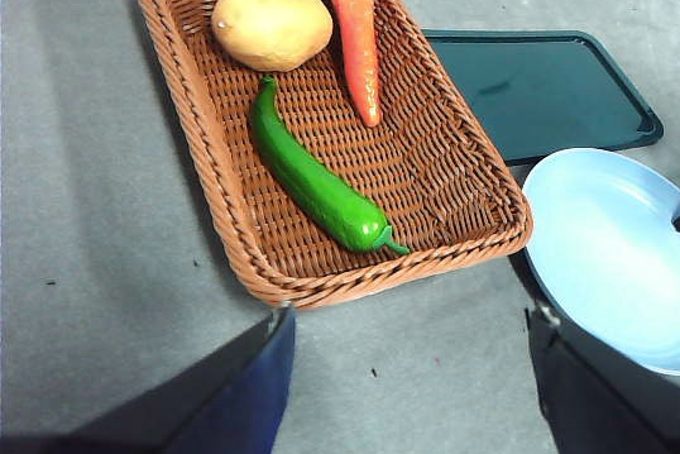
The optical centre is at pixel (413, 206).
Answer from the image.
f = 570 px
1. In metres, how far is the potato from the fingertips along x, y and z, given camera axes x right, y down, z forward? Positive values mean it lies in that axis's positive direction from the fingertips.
(-0.095, -0.152, 0.262)
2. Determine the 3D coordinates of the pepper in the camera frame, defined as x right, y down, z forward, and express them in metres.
(-0.063, -0.020, 0.351)
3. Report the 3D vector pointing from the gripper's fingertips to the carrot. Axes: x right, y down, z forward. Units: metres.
(-0.047, -0.166, 0.307)
